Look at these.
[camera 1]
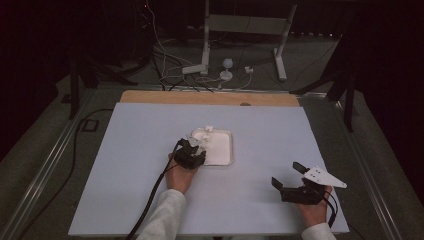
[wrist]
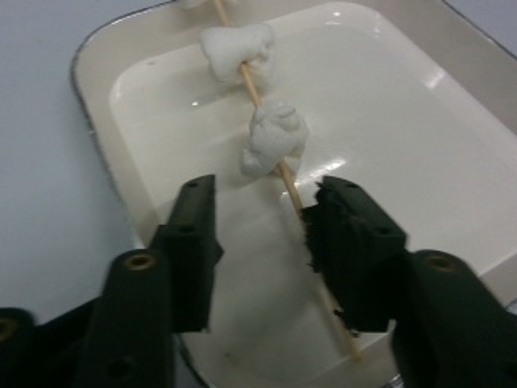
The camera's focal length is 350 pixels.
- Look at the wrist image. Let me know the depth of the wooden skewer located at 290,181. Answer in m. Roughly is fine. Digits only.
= 0.10
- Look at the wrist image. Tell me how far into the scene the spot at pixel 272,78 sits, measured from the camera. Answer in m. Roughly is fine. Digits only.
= 0.12
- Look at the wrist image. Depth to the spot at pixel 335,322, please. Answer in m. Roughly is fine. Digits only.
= 0.10
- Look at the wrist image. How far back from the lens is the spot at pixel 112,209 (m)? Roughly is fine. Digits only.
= 0.12
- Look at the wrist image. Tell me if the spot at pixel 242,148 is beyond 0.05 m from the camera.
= Yep.
